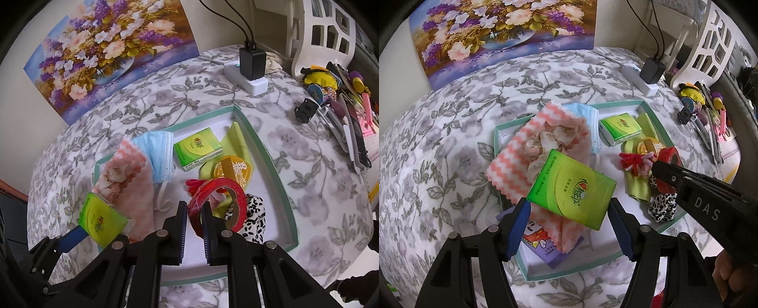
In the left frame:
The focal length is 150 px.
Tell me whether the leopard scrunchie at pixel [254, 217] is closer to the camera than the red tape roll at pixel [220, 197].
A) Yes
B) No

A

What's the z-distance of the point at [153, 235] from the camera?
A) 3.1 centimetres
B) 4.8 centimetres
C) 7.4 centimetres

C

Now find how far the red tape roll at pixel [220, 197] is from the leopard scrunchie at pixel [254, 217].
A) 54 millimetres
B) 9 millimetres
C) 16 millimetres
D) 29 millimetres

A

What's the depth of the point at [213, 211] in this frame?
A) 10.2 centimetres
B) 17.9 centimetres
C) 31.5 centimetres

B

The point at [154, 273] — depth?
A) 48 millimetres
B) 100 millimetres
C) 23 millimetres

A

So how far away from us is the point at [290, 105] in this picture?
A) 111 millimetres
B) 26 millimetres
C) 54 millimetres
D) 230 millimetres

D

